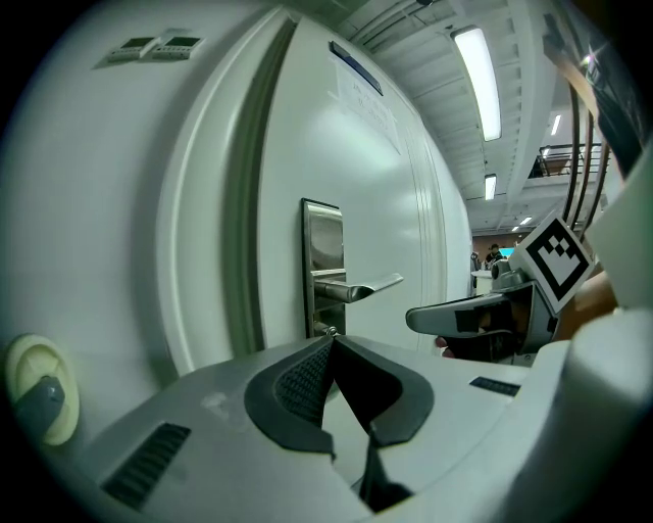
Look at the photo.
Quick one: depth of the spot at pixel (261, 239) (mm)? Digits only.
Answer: 164
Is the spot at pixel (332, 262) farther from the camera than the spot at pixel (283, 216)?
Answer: yep
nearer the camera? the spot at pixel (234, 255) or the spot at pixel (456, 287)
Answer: spot at pixel (234, 255)
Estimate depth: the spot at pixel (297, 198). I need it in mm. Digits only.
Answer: 194
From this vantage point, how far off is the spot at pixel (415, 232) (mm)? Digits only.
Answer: 487
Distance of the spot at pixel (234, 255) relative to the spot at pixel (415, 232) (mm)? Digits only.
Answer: 528
